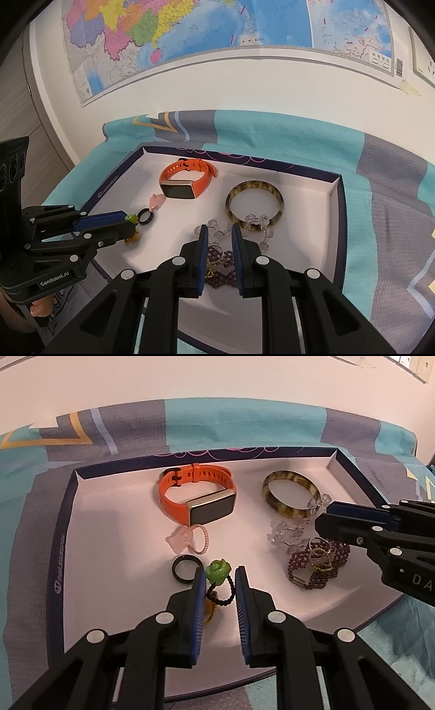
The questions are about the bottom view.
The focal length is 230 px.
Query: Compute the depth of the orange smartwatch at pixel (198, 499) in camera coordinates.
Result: 169 millimetres
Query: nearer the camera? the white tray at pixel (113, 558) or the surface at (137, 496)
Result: The white tray at pixel (113, 558)
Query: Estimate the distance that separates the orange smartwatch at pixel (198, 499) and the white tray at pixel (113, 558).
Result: 79 millimetres
